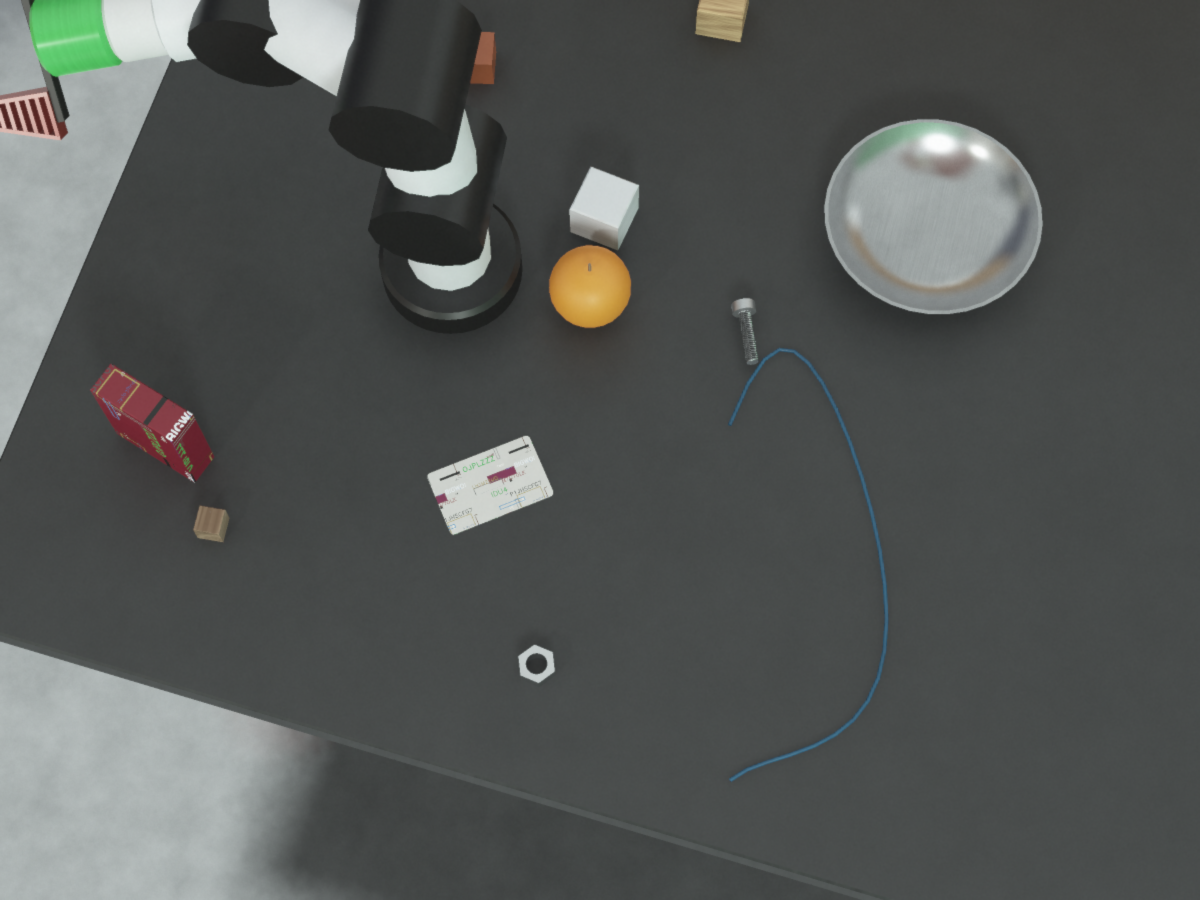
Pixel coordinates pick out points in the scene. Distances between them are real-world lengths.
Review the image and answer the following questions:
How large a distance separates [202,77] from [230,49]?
0.301m

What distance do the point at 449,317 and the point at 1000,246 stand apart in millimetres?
448

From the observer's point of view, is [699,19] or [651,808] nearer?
[651,808]

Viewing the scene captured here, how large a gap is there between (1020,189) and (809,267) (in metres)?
0.181

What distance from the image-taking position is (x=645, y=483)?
163.6cm

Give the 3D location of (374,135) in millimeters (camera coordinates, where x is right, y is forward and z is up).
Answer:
(-151, 1405, 210)

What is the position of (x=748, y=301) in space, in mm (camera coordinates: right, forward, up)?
(118, 1670, 118)

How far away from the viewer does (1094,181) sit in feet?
5.665

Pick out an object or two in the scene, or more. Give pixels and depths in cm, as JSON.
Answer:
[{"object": "card", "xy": [490, 485], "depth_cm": 163.5}]

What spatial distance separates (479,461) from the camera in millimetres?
1643

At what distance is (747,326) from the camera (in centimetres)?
166.7

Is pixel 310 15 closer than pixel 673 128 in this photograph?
Yes

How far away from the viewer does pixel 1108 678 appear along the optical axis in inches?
62.19

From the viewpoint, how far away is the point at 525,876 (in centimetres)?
224.0

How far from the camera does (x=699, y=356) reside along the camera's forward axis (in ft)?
5.491

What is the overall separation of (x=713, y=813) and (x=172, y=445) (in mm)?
485

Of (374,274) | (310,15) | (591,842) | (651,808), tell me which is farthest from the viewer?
(591,842)

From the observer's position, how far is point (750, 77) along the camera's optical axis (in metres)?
1.763
